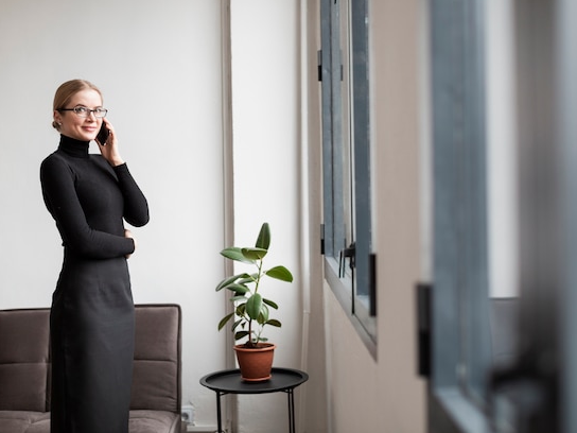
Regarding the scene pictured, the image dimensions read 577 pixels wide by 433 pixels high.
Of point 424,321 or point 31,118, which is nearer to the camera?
point 424,321

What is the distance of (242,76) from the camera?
4.10 m

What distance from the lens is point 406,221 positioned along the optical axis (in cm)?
137

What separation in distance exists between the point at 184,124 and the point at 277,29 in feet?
2.24

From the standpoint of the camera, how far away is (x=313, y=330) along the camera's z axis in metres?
4.04

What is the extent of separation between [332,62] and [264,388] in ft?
4.54

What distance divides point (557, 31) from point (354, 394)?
2017 millimetres

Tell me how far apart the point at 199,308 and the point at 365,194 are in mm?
2024

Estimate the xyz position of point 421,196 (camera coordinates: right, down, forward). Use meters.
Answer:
(0.20, -0.03, 1.22)

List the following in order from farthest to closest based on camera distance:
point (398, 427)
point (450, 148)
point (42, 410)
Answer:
point (42, 410), point (398, 427), point (450, 148)

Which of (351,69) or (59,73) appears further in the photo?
(59,73)

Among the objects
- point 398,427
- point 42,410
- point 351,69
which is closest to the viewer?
point 398,427

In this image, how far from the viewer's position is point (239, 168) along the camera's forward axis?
4094 millimetres

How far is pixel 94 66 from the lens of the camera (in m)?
4.27

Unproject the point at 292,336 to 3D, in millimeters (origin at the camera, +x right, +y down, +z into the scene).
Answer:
(18, 592, 4087)

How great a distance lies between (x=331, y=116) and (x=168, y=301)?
1.32 metres

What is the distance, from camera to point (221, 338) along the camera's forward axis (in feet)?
14.1

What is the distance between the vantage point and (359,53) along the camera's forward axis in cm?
247

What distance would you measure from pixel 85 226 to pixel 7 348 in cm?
144

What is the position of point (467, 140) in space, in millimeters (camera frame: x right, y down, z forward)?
(232, -99, 1084)

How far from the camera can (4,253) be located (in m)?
4.26

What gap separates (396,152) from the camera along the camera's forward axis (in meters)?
1.45

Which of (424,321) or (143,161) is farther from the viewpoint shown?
(143,161)
